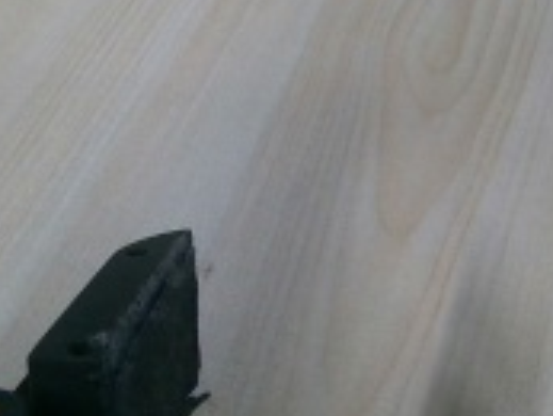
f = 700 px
Query: Between point column 404, row 366 and point column 206, row 161, which is at greater depth?
Options: point column 206, row 161 | point column 404, row 366
Result: point column 206, row 161
Query: how far point column 177, row 219 from point column 68, row 72
Options: 0.05 m | 0.09 m | 0.13 m
Result: 0.05 m
Query: Find the distance between point column 381, row 292 and the camera.
Options: 0.14 m | 0.03 m | 0.08 m | 0.05 m
Result: 0.14 m
Query: What distance is point column 238, row 366 from the camera at?
Options: 0.27 m | 0.14 m | 0.55 m | 1.11 m
Result: 0.14 m
Query: Of point column 177, row 219 and point column 68, row 72, which sits deeper in the scene?
Options: point column 68, row 72 | point column 177, row 219
Result: point column 68, row 72
Query: What's the depth to point column 372, row 40?
Options: 0.54 m | 0.19 m | 0.32 m
Result: 0.19 m
Query: So how far is point column 206, row 161 from point column 372, row 40?
Options: 0.06 m | 0.03 m
Result: 0.06 m
